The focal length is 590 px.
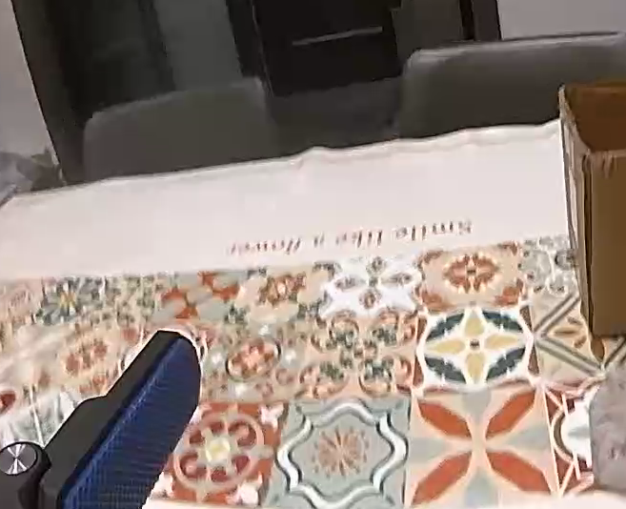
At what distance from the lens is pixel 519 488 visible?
0.31 m

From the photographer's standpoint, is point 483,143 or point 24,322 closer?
point 24,322

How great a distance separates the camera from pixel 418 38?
66.79 inches

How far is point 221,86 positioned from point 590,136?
0.62m

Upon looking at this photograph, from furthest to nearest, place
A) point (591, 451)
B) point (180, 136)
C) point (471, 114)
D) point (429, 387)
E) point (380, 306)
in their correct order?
point (180, 136), point (471, 114), point (380, 306), point (429, 387), point (591, 451)

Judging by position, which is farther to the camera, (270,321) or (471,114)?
(471,114)

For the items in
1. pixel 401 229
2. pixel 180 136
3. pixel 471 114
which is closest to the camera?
pixel 401 229

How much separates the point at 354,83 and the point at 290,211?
292.2 cm

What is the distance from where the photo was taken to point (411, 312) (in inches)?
19.06

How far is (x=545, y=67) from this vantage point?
2.475 feet

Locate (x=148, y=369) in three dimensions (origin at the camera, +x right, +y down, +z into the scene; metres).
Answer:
(-0.030, 0.021, 0.103)

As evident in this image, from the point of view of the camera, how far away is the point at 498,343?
16.68 inches

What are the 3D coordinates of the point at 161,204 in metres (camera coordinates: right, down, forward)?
(-0.221, -0.067, 0.829)

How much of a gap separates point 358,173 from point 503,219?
0.24 metres

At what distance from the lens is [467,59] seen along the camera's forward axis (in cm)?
79.2

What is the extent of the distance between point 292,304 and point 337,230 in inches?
5.22

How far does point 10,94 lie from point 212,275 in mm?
1720

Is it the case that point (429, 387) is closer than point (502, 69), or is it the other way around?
point (429, 387)

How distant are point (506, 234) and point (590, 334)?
0.560ft

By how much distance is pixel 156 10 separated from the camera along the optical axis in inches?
68.39

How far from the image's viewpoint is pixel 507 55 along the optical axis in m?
0.77

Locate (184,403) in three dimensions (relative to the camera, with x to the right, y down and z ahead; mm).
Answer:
(-26, 29, 112)

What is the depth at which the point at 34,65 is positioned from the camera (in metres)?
1.82
